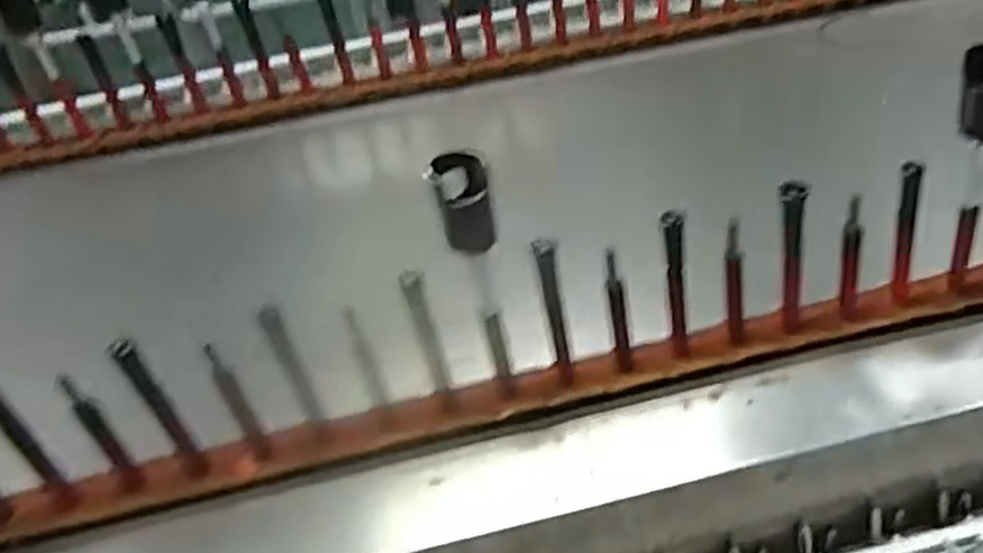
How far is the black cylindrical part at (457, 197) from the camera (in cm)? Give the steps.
Opposite edges: (448, 151), (481, 255)
True size ≈ 7.8 cm
Size in the image = sqrt((481 - 448)^2 + (255 - 151)^2) = 109 px
Focal length ≈ 850 px
Depth = focal length * true size / size in the image = 850 * 7.8 / 109 = 60.8 cm
